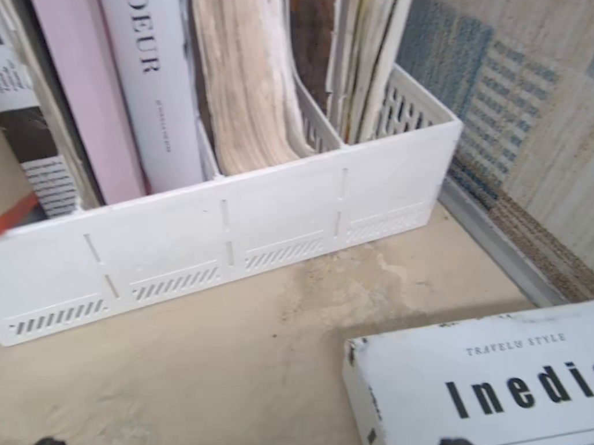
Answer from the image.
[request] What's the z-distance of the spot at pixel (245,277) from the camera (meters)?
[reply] ~0.287m
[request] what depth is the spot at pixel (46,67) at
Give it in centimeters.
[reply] ~16.7cm
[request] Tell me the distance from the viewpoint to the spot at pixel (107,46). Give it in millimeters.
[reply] ~205mm
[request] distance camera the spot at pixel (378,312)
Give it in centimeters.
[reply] ~27.5cm
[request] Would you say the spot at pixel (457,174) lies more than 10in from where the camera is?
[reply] yes
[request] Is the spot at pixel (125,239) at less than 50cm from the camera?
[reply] yes
